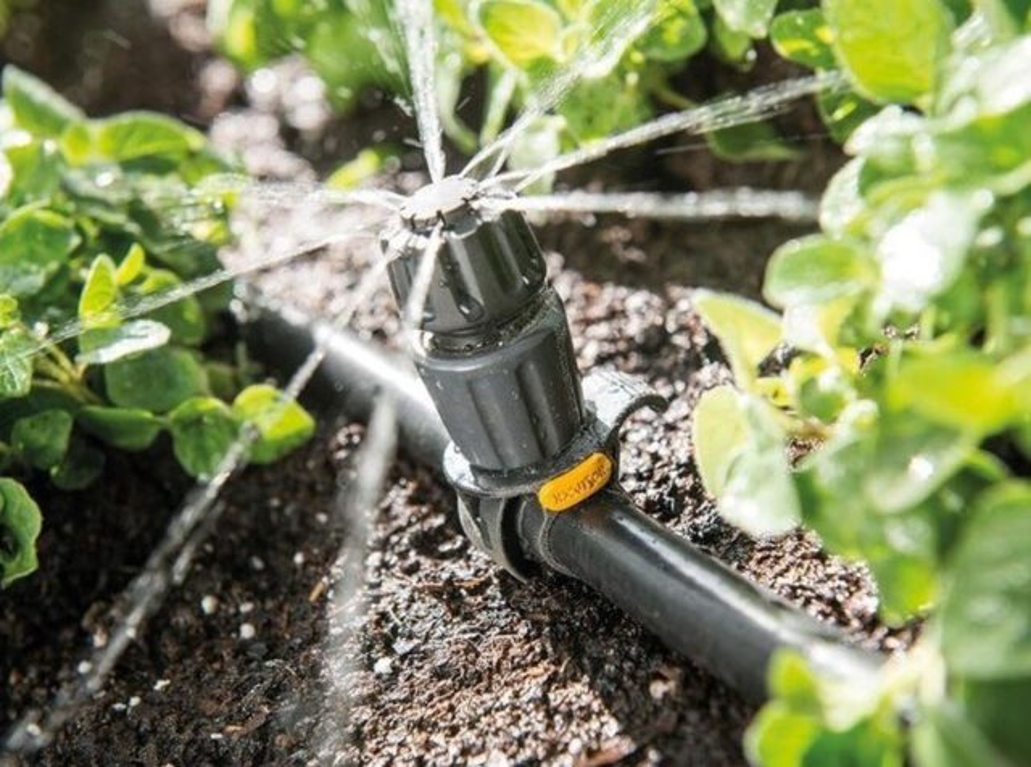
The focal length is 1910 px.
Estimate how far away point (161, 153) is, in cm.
49.1
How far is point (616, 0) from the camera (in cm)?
42.0
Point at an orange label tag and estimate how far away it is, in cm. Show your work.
Pixel: (577, 484)
Edges: (542, 505), (611, 461)
Size in pixels = √((611 - 542)² + (505 - 461)²) = 82 px
Actual size ≈ 1.6 cm
Distance = focal length · actual size / size in pixels = 1910 · 1.6 / 82 = 37.3 cm
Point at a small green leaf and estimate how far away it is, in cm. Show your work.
Pixel: (761, 477)
Edges: (759, 398), (761, 537)
Size in pixels = √((761 - 759)² + (537 - 398)²) = 139 px
Actual size ≈ 2.4 cm
Distance = focal length · actual size / size in pixels = 1910 · 2.4 / 139 = 33.0 cm
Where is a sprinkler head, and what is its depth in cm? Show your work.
Pixel: (505, 368)
Edges: (440, 181), (543, 548)
Size in pixels = √((543 - 440)² + (548 - 181)²) = 381 px
Actual size ≈ 7.4 cm
Distance = focal length · actual size / size in pixels = 1910 · 7.4 / 381 = 37.1 cm
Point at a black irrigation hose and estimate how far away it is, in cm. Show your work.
Pixel: (583, 530)
Edges: (250, 313), (869, 671)
Size in pixels = √((869 - 250)² + (671 - 313)²) = 715 px
Actual size ≈ 13.9 cm
Distance = focal length · actual size / size in pixels = 1910 · 13.9 / 715 = 37.1 cm
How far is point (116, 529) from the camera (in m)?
0.464
